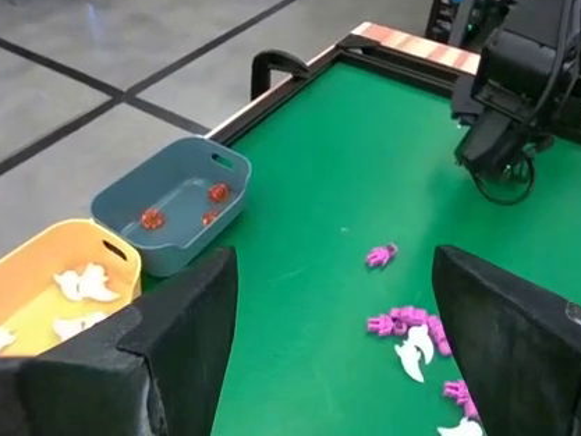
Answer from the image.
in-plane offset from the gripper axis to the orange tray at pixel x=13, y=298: Left 246 millimetres; down 159 millimetres.
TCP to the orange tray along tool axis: 222 millimetres.
